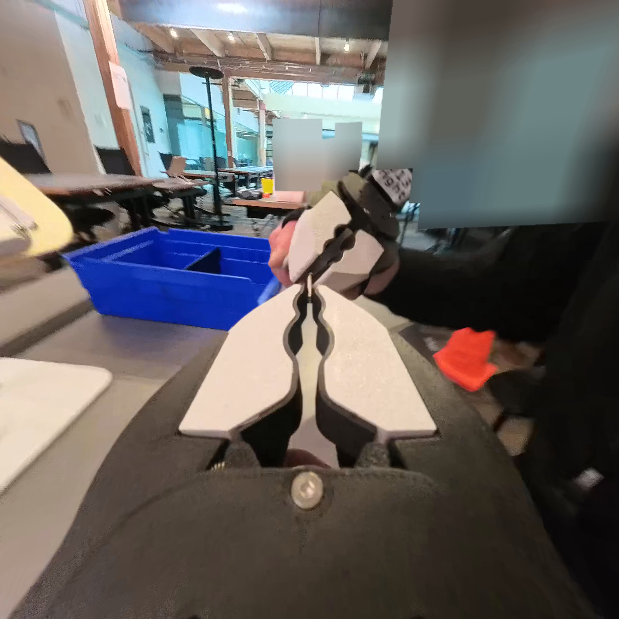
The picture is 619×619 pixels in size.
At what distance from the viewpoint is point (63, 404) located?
274 millimetres

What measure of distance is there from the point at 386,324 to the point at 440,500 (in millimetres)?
440

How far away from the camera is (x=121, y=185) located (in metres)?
2.102

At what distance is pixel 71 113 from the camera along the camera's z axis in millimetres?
4871

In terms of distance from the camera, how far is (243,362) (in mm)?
81

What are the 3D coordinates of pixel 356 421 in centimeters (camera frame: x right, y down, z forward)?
(1.2, 2.8, 6.5)

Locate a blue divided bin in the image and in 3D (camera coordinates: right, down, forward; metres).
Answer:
(161, 288), at (-0.219, -0.031, 0.383)

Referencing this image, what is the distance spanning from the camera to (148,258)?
1.759 feet

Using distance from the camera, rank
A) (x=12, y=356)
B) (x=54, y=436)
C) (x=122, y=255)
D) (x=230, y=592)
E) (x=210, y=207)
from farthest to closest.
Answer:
(x=210, y=207) > (x=122, y=255) > (x=12, y=356) > (x=54, y=436) > (x=230, y=592)

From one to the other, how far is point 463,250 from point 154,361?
9.394 feet

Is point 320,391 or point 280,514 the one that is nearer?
point 280,514

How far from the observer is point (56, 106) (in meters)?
4.807

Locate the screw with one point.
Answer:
(310, 285)

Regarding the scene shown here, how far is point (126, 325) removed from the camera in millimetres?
412

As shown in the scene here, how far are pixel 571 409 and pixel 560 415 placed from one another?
13mm

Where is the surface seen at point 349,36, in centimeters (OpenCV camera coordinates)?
(49.4, -336.0, 319.4)

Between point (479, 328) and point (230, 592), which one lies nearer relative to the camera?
point (230, 592)

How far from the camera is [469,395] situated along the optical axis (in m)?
1.406

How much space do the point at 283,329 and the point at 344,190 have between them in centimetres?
16.1
